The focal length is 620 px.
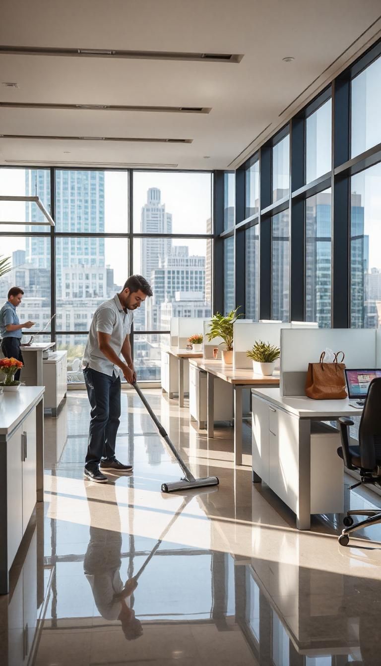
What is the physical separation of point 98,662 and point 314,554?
4.72 feet

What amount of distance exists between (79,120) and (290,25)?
123 inches

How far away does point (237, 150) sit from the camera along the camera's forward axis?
8.15 m

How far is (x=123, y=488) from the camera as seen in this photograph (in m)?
4.50

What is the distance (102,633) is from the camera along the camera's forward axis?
2.48 meters

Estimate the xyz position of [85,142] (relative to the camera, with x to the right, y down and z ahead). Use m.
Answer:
(-1.33, -2.41, 7.82)

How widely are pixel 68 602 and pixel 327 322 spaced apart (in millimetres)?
3856

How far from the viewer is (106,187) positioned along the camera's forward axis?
10117mm

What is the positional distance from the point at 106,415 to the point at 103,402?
105 millimetres

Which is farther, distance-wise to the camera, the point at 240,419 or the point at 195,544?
the point at 240,419

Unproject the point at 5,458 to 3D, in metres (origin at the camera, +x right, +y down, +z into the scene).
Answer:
(-0.84, 0.57, 2.81)

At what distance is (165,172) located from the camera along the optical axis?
1018 cm

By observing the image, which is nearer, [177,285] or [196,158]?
[196,158]

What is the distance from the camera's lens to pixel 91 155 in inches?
336

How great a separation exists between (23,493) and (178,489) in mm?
1426

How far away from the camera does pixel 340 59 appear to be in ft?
16.3

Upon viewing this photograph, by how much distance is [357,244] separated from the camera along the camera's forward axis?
5230mm

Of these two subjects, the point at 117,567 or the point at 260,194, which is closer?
the point at 117,567

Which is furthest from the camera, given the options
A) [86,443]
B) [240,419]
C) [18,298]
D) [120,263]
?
[120,263]

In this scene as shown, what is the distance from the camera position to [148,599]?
276cm

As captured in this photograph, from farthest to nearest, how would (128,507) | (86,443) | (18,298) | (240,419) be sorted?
(18,298), (86,443), (240,419), (128,507)

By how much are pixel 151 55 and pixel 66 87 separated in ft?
3.62

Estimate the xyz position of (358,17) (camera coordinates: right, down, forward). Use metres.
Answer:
(1.16, -2.17, 4.26)
